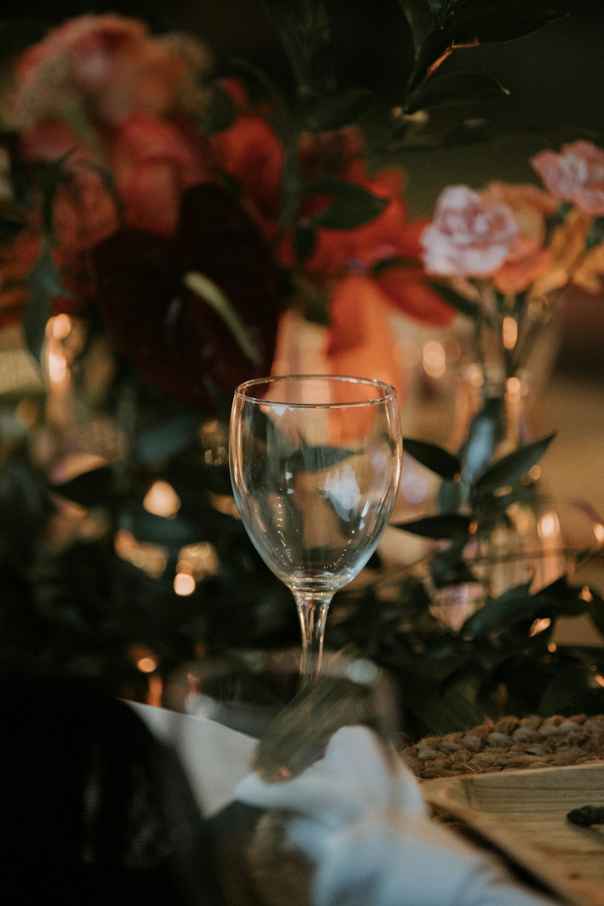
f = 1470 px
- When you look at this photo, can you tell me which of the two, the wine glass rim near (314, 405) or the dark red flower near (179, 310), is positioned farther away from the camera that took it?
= dark red flower
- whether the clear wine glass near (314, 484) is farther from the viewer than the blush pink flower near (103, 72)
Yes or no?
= No.
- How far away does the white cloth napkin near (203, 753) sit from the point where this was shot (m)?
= 0.570
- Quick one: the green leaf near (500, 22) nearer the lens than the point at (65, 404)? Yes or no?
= Yes.
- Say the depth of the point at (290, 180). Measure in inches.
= 31.1
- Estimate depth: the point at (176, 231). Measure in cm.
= 77.1
